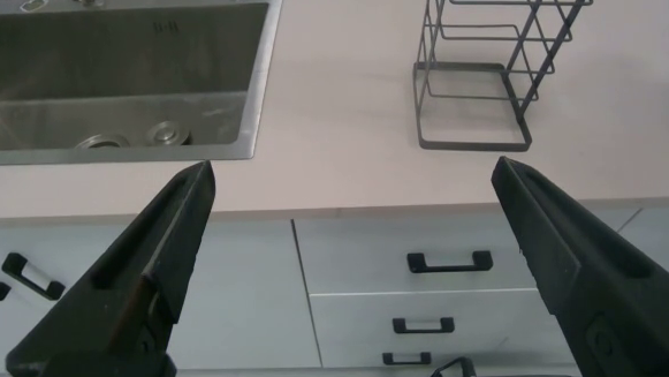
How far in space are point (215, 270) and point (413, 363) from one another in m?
0.602

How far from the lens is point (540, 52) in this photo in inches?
20.82

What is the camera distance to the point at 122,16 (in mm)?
632

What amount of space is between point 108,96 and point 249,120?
0.469 metres

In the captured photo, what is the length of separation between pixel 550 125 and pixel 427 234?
0.615ft

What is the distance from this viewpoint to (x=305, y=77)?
0.481m

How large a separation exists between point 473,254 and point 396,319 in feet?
0.762

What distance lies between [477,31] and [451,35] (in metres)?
0.044

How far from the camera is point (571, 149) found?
0.398 metres

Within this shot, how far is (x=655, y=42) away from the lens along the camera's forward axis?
551mm

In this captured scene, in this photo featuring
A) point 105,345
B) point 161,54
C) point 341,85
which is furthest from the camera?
point 161,54

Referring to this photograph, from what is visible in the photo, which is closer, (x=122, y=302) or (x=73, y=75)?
(x=122, y=302)

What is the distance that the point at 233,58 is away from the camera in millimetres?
675

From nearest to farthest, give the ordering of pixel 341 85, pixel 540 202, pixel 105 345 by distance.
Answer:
pixel 105 345 → pixel 540 202 → pixel 341 85

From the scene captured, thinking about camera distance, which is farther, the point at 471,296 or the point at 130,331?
the point at 471,296

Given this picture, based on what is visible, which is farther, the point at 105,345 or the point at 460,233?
the point at 460,233

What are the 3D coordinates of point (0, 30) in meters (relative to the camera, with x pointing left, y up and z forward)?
(0.586, 0.277, 0.642)

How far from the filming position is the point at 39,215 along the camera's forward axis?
0.346 meters

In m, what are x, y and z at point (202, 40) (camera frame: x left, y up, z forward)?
(0.234, 0.261, 0.658)

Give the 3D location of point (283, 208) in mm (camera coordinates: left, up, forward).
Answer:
(46, -18, 344)

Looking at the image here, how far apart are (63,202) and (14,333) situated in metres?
0.455

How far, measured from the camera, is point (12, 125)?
69.3cm

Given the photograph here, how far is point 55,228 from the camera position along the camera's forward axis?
369 mm
